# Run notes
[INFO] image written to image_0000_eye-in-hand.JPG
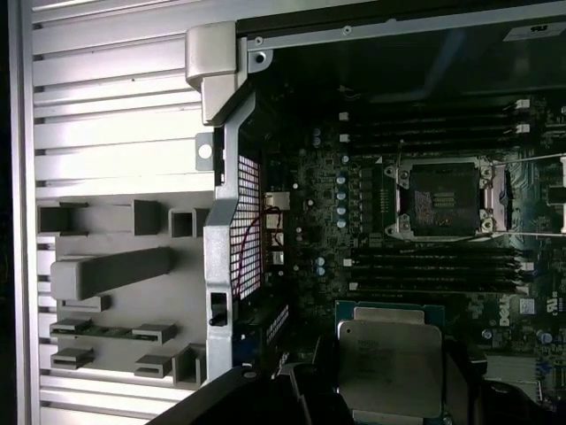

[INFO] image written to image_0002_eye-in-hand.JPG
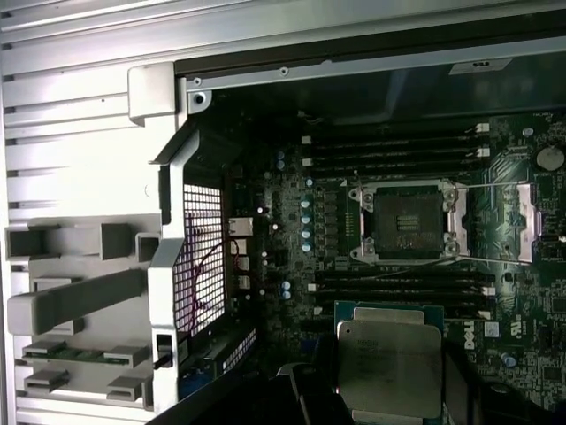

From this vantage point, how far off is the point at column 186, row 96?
about 0.200 m
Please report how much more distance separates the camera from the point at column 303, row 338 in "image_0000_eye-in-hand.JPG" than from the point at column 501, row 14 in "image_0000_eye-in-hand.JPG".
about 0.152 m
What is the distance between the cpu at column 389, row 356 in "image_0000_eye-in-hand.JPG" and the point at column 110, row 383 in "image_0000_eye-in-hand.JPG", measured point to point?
about 0.390 m
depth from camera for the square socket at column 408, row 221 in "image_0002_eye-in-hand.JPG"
about 0.313 m
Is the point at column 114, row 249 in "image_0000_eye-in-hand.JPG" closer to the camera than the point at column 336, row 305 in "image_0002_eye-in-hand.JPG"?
no
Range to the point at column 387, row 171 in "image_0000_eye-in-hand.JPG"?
about 0.327 m
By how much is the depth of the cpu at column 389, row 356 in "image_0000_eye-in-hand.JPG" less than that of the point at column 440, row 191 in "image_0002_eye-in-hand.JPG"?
0.151 m
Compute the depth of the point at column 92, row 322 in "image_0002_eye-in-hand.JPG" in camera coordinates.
about 0.407 m
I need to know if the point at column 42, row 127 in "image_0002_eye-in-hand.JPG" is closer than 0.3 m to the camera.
no
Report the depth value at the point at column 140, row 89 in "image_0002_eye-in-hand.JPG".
about 0.205 m
